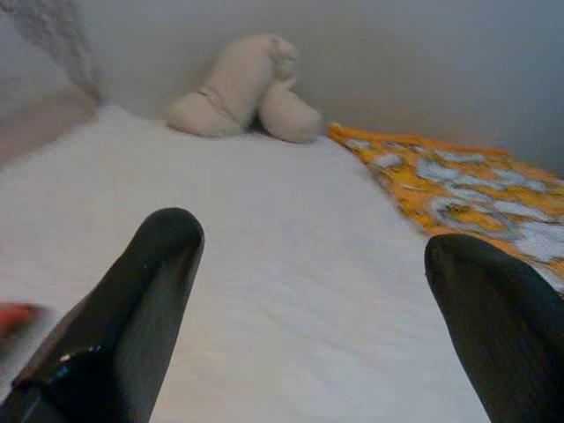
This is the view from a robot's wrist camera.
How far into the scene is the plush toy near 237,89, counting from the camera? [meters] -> 1.051
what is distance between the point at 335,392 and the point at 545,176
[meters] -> 1.209
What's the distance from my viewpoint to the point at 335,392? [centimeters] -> 33.4
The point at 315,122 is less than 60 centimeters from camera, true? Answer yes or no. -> no
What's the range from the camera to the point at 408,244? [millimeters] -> 630
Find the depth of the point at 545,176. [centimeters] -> 117.6
